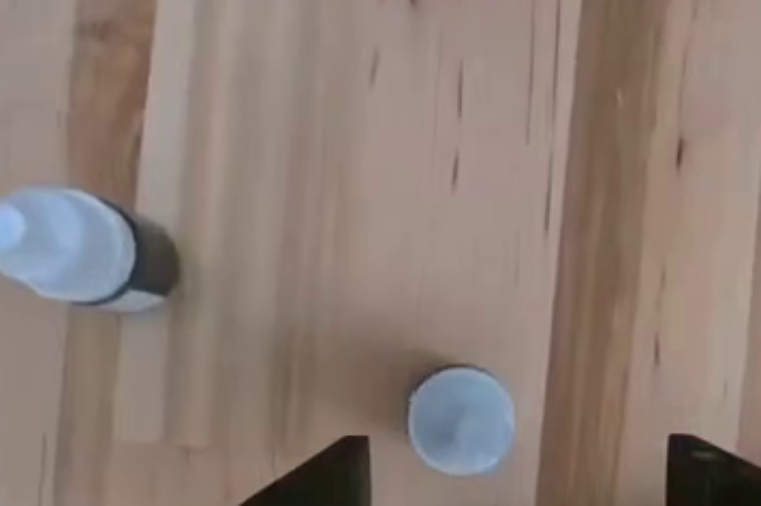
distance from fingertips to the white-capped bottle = 0.5 inches
